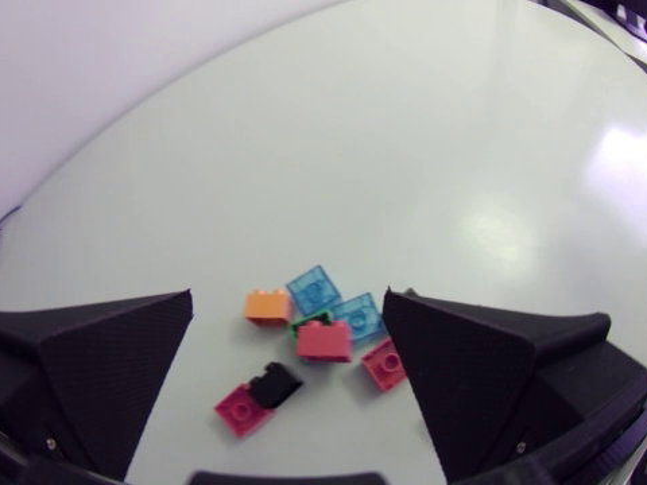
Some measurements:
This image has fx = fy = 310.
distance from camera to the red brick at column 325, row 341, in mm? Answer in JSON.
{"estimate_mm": 179}
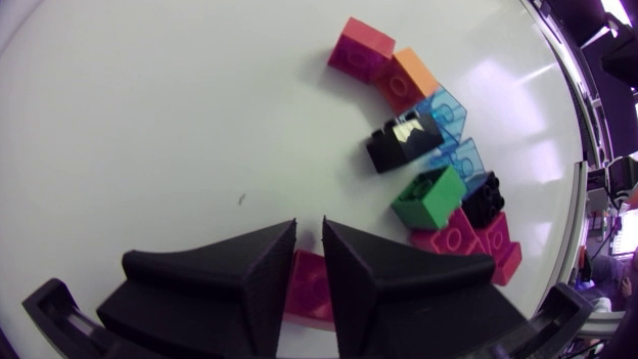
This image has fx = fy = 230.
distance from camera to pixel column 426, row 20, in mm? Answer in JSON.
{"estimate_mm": 174}
